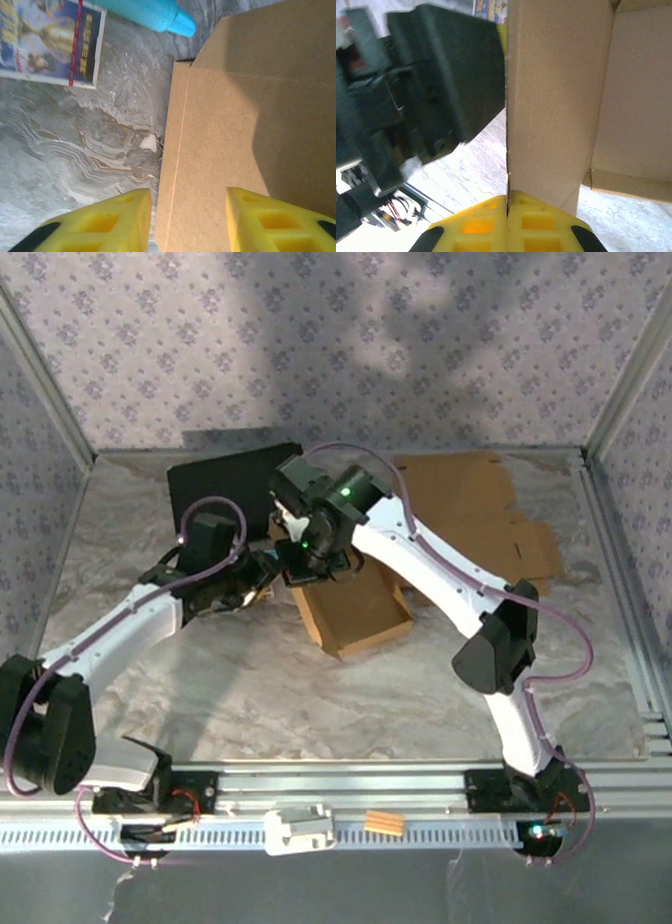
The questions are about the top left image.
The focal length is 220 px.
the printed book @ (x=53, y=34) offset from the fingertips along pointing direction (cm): 8.2
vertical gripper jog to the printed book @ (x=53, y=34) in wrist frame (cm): up: 5.8
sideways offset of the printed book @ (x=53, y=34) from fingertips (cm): left: 8.7
